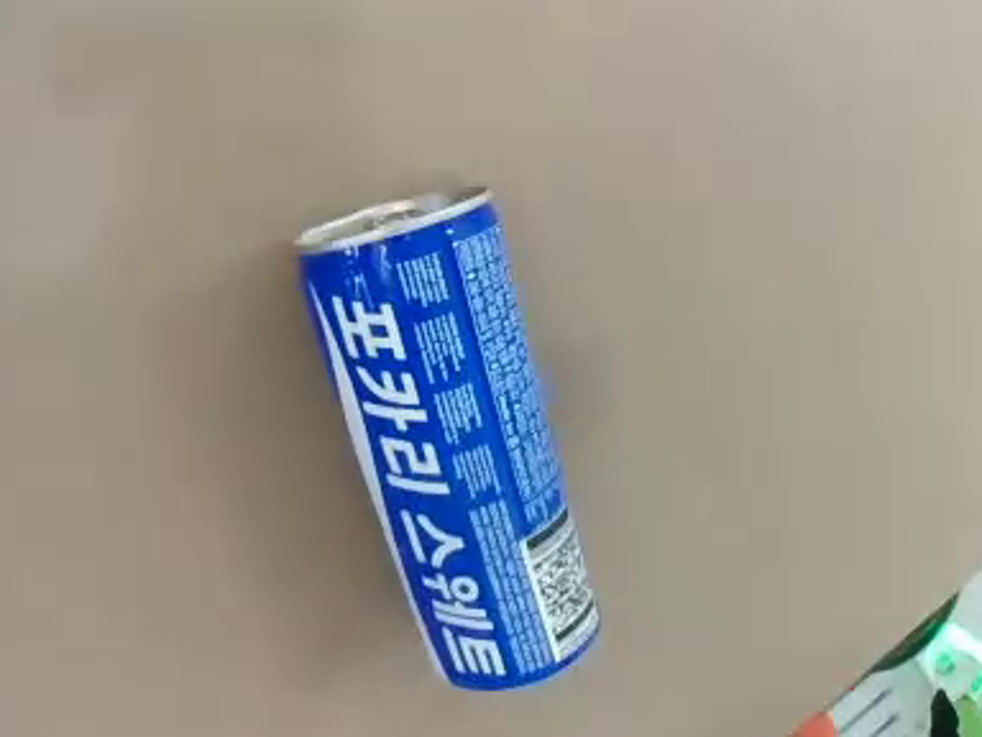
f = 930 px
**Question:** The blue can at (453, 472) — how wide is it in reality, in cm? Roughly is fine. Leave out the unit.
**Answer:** 5

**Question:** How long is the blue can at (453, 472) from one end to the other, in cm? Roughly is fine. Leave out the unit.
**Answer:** 14

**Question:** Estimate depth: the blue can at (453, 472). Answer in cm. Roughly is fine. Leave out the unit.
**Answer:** 22

